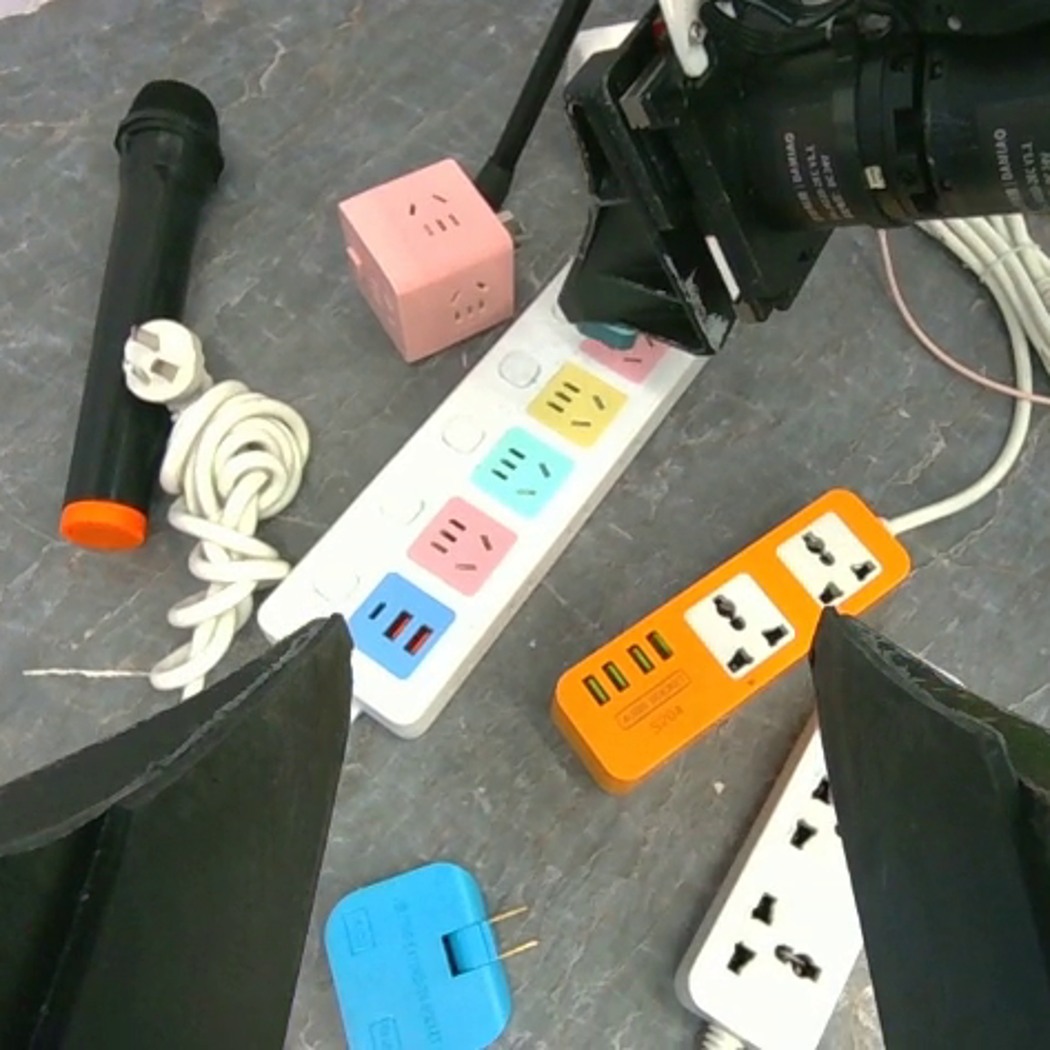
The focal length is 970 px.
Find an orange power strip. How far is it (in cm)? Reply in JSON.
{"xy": [715, 644], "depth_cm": 38.3}
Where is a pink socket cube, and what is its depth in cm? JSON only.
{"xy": [427, 238], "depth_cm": 42.4}
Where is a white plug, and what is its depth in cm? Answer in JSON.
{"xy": [167, 374], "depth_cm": 39.7}
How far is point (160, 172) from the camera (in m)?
0.455
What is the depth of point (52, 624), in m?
0.398
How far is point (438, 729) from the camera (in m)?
0.391
